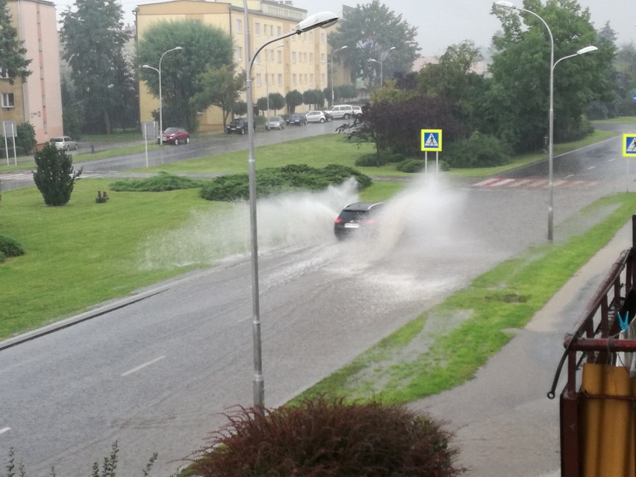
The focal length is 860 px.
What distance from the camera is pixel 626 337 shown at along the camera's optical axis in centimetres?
718

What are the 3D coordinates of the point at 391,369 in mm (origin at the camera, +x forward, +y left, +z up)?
(15312, -1307, -2336)

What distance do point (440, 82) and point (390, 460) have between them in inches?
2140

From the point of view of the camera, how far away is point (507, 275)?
75.8 ft

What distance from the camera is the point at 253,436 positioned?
7.93 m

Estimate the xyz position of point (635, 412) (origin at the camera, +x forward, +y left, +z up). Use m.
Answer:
(5.64, -2.08, -1.14)

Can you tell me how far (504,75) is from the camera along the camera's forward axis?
57.0 meters

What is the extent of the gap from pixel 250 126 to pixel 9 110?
201 feet

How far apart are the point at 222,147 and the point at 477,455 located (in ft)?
189

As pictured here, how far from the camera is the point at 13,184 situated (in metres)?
46.6

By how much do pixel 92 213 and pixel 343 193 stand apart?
11.3m

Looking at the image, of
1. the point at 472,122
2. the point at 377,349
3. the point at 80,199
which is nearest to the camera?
the point at 377,349

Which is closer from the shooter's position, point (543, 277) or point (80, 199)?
point (543, 277)

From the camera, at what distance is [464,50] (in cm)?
6066

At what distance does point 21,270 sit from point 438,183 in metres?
24.9

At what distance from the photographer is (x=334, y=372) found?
15289 mm

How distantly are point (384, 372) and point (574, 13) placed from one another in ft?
149

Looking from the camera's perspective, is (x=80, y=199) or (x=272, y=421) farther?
(x=80, y=199)

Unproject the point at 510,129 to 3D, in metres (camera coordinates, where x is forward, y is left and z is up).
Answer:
(57.31, -12.79, 7.25)

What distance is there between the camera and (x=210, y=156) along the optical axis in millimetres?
60750

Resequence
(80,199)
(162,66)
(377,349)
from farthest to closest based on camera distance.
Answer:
1. (162,66)
2. (80,199)
3. (377,349)

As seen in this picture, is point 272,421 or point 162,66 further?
point 162,66

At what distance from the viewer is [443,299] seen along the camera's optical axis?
67.8 feet
